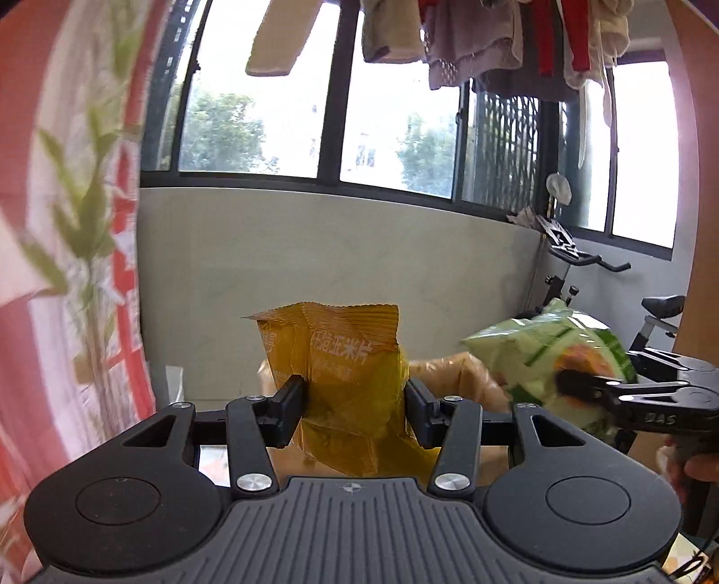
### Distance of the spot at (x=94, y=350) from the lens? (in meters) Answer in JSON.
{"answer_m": 0.472}

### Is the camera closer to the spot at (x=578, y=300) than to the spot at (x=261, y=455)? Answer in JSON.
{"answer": false}

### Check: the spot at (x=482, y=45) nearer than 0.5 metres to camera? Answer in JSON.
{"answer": false}

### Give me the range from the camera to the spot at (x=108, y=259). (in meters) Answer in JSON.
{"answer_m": 0.520}

